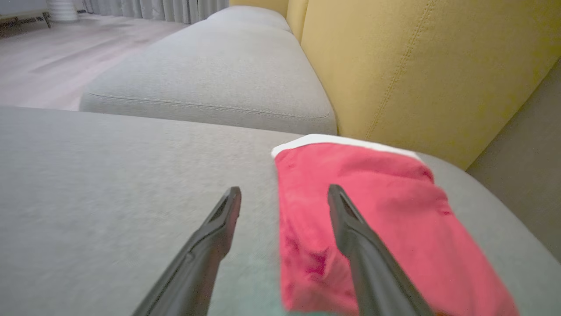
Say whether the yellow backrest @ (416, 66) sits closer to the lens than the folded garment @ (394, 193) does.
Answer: No
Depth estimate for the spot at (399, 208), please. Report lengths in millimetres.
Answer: 165
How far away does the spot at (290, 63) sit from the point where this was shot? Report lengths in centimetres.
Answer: 66.0
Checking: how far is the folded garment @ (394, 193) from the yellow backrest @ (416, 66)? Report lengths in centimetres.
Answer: 29.9
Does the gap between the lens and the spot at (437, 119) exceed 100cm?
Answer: No
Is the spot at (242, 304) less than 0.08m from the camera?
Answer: No
